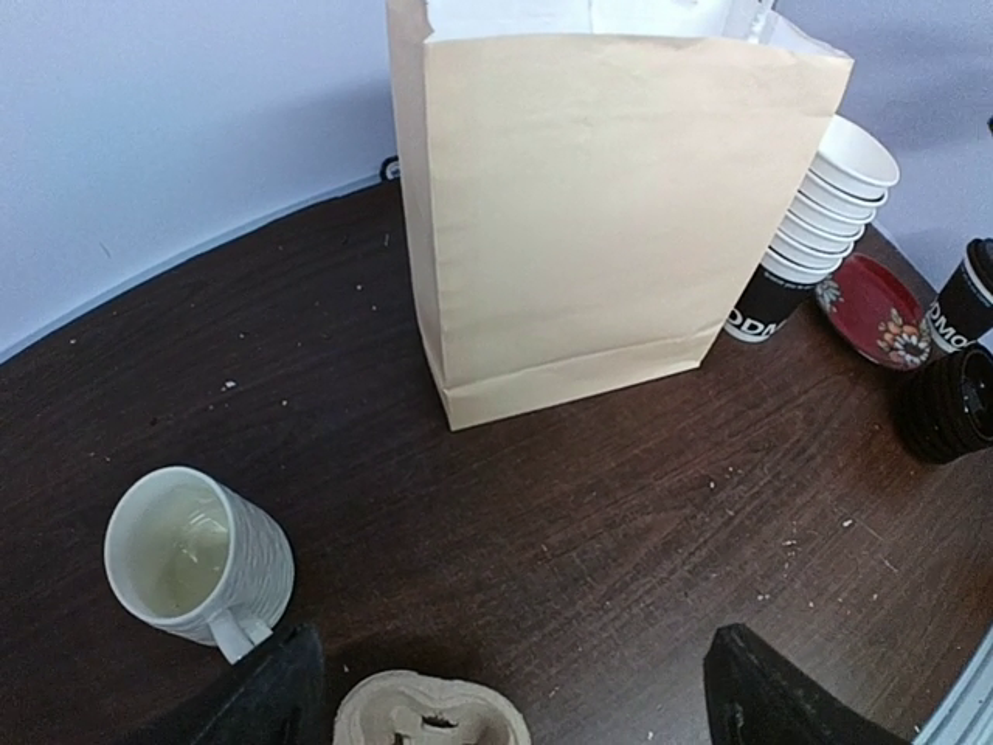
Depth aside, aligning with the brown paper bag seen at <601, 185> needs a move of 37 mm to the right and 79 mm up.
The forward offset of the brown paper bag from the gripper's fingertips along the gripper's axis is 170 mm.
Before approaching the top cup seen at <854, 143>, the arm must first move 248 mm to the right and 128 mm up.
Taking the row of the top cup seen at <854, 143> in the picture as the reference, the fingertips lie below it.
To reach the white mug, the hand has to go left.
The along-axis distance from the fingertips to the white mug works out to 158 mm.
